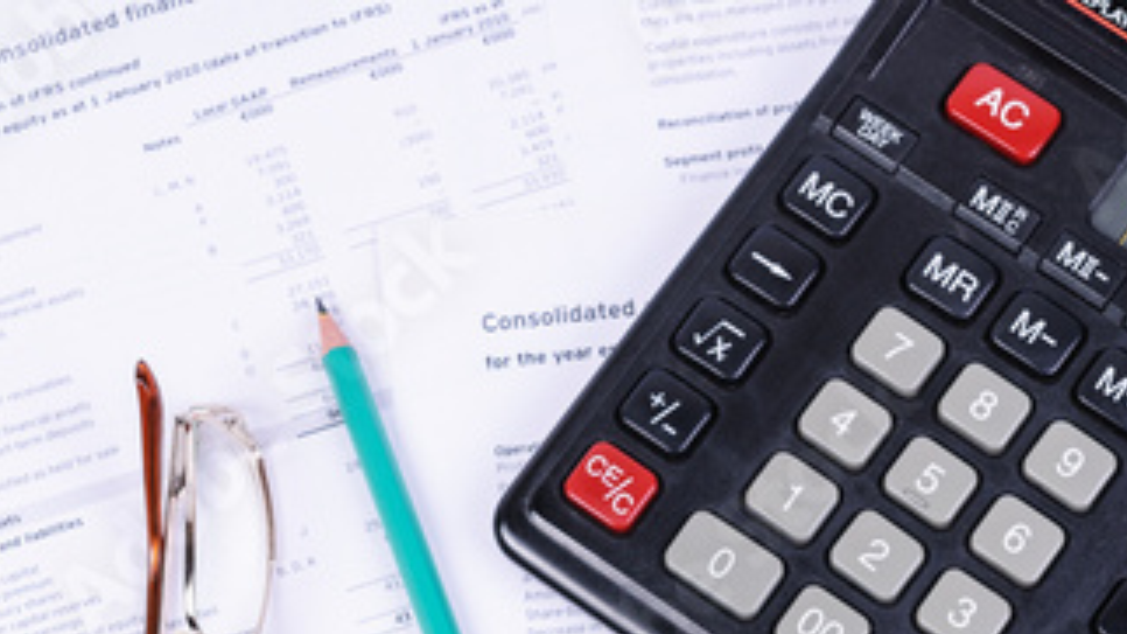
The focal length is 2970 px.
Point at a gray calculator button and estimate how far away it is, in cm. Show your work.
Position in the image: (722, 565)
Endpoints: (677, 534), (768, 593)
Span in pixels = √((768 - 677)² + (593 - 534)²) = 108 px
Real span ≈ 2.2 cm
Distance from the camera = focal length · real span / span in pixels = 2970 · 2.2 / 108 = 60.5 cm
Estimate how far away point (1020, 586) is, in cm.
61.1
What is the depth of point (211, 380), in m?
0.662
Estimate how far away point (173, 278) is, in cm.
66.8
